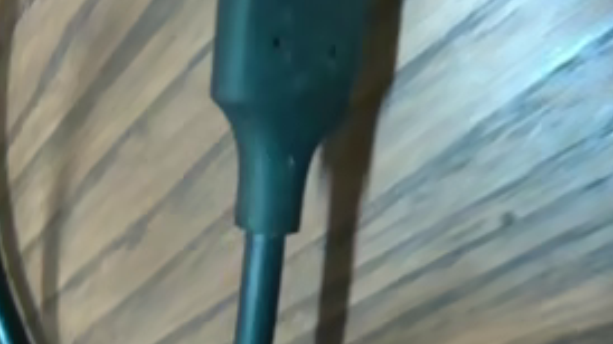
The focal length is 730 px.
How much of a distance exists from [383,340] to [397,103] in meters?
0.028

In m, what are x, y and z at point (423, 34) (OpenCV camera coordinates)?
(0.012, -0.014, 0.078)

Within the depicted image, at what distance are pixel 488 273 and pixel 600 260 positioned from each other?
1.1 cm

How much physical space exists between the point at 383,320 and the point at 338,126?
0.078 feet

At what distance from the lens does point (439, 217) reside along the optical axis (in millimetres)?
81

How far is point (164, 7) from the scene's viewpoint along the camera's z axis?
9.4 cm

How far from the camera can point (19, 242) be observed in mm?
119

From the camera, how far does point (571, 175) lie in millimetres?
73

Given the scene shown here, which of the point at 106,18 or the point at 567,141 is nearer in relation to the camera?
the point at 567,141

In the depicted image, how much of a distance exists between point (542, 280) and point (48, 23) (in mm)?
76

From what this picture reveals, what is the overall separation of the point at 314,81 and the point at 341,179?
0.049 ft

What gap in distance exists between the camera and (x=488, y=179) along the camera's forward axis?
0.077 meters

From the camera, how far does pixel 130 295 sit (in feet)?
0.354

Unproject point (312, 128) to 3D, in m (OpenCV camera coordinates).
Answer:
(0.000, -0.004, 0.077)

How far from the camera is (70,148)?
0.108 m

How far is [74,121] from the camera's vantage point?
0.106 m

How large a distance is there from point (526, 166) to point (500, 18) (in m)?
0.015

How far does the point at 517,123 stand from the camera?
0.245 feet

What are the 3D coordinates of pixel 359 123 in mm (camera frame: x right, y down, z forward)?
(6, -5, 83)

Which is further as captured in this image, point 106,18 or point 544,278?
point 106,18
